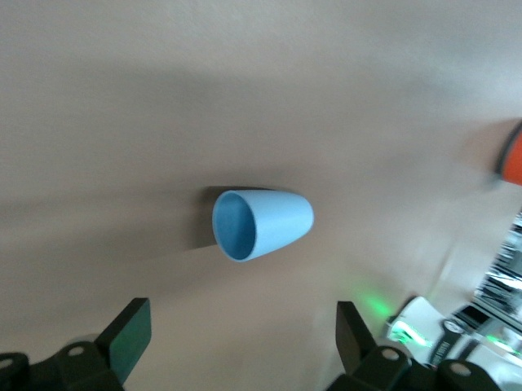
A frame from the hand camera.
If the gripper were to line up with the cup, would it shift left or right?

right

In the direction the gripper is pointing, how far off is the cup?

7 in

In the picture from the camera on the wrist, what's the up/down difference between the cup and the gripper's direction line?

1 in up

